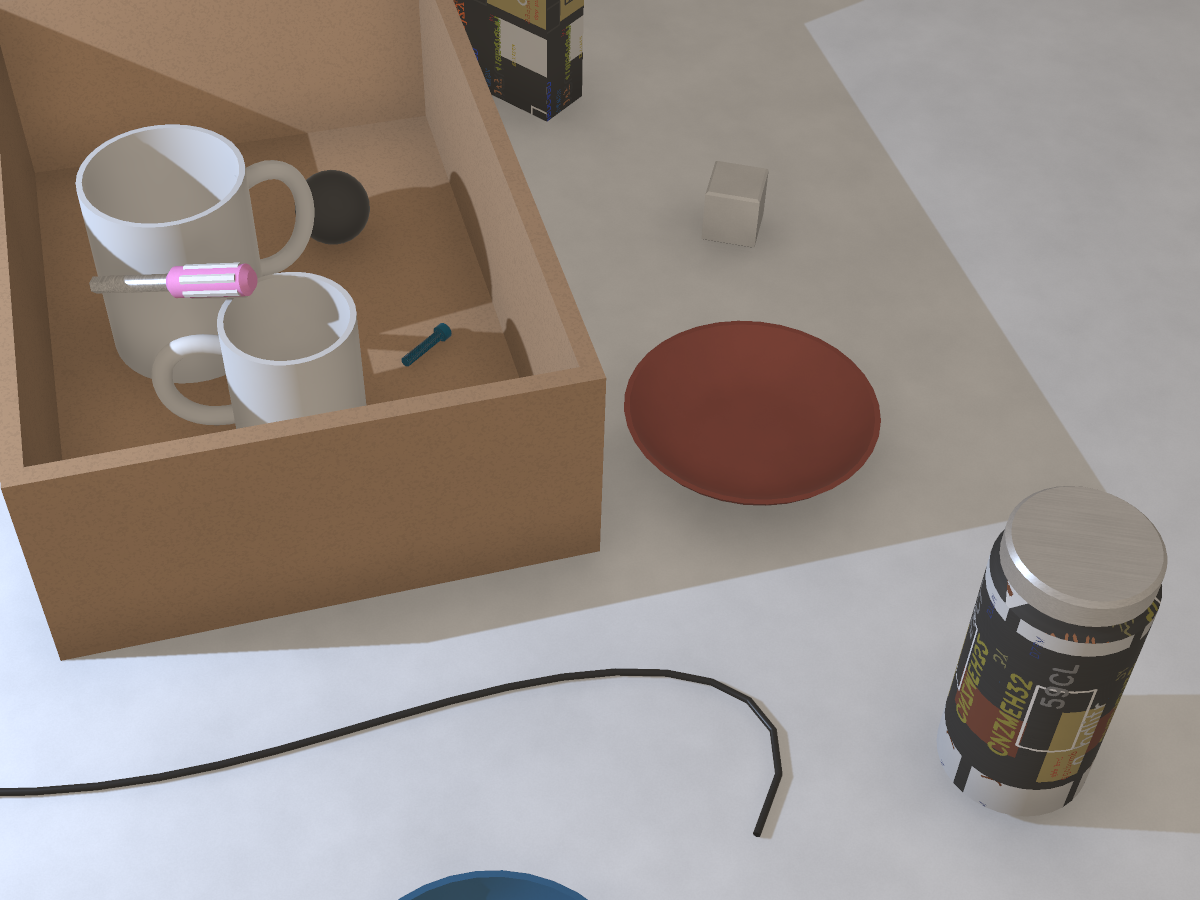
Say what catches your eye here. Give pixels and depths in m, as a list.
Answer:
- mug (275, 333): 0.873 m
- bolt (427, 343): 0.930 m

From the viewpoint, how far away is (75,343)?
93.3 centimetres

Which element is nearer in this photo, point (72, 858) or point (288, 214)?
point (72, 858)

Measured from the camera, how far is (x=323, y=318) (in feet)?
2.84

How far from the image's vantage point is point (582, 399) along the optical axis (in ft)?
2.50

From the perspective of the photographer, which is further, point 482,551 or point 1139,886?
point 482,551

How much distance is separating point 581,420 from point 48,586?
24.7cm

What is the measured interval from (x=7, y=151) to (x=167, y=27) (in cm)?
14.2

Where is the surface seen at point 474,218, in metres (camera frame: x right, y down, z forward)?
(-0.071, -0.132, 0.971)

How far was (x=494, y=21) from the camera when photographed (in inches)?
41.78

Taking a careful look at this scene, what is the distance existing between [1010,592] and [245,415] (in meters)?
0.39

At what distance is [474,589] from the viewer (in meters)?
0.83

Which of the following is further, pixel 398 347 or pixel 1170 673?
pixel 398 347

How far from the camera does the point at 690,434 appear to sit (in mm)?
896

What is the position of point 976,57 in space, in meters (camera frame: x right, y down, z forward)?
(0.253, -0.264, 1.148)

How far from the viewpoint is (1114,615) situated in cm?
64.3

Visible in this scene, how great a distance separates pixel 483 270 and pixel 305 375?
0.19 meters

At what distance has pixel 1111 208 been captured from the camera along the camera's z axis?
3.413ft
